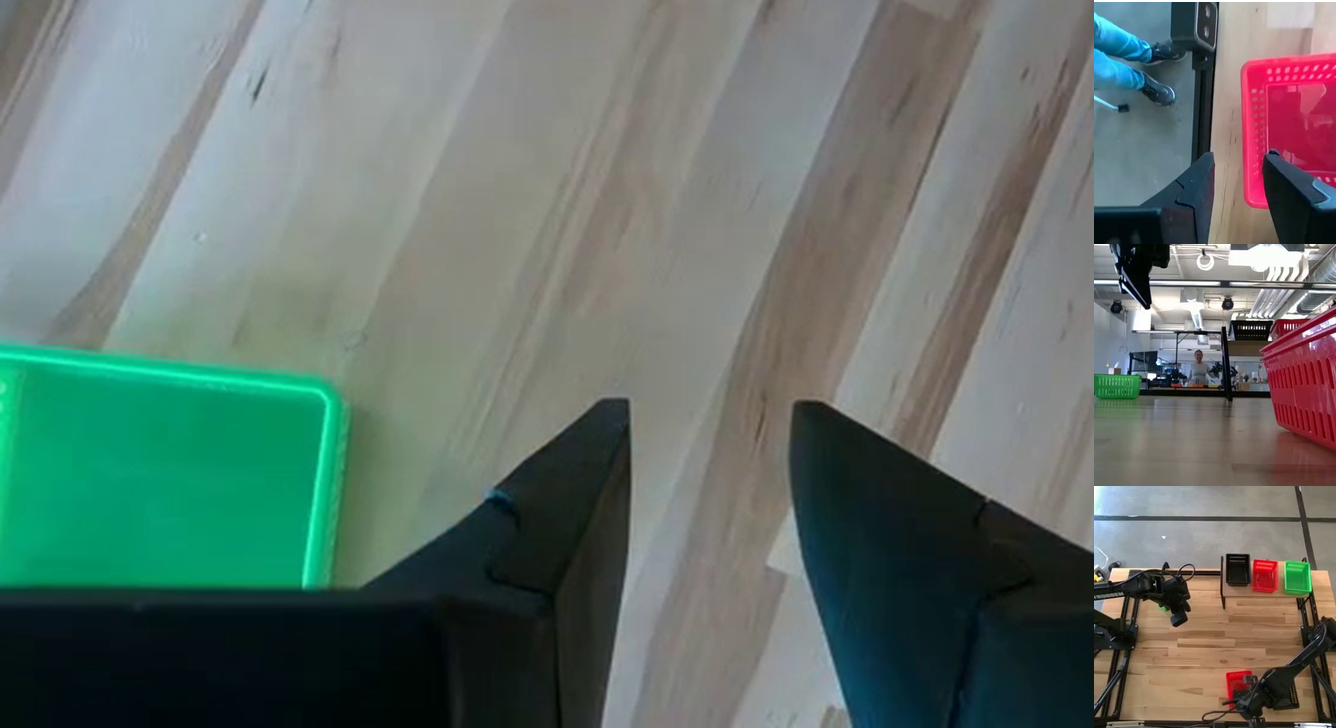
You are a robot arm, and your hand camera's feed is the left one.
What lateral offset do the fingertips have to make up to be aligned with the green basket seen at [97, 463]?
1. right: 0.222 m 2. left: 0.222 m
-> 2. left: 0.222 m
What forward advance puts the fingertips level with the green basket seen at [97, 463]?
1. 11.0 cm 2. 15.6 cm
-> 2. 15.6 cm
